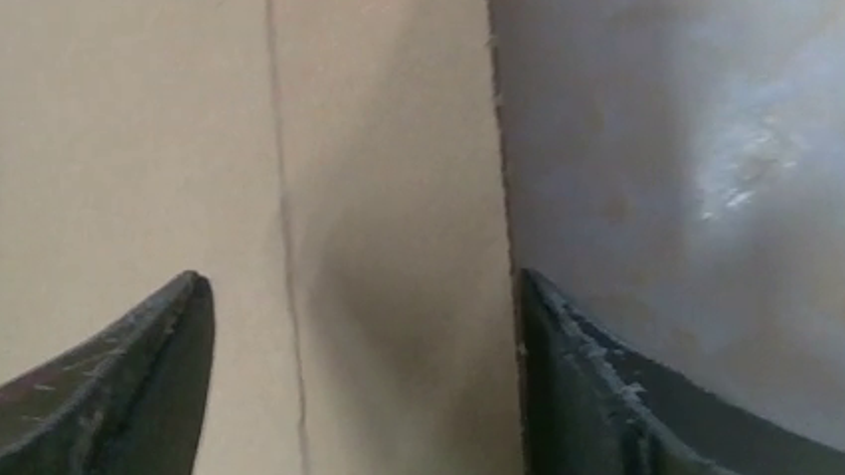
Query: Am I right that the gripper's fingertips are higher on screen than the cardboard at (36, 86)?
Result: no
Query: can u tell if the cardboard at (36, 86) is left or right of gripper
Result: left
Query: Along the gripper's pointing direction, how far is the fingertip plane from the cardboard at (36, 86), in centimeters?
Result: 9.5 cm
